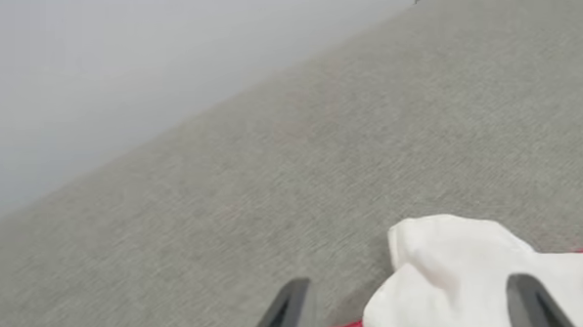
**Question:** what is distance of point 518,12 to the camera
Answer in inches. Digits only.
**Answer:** 17.9

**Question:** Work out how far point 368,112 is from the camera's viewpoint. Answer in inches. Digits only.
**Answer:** 14.2

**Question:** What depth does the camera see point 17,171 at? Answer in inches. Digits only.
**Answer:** 18.6

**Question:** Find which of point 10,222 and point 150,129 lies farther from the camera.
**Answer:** point 150,129

